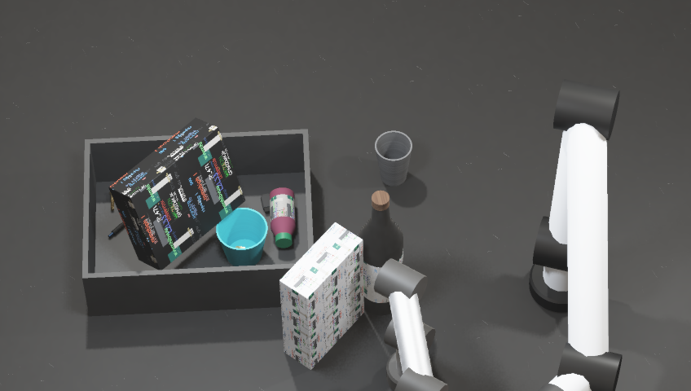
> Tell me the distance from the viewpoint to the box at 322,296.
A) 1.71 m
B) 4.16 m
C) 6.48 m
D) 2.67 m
B
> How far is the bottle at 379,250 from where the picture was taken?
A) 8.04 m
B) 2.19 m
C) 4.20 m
C
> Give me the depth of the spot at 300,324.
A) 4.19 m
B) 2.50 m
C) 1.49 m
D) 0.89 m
A
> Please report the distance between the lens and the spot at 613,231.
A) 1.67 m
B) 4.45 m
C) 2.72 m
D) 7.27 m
B
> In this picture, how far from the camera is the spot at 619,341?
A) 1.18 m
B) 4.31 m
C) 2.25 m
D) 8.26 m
B
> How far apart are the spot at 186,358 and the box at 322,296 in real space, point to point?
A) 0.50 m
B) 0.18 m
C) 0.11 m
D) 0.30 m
D
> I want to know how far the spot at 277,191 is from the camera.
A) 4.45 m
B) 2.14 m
A
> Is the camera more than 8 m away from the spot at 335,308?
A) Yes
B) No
B
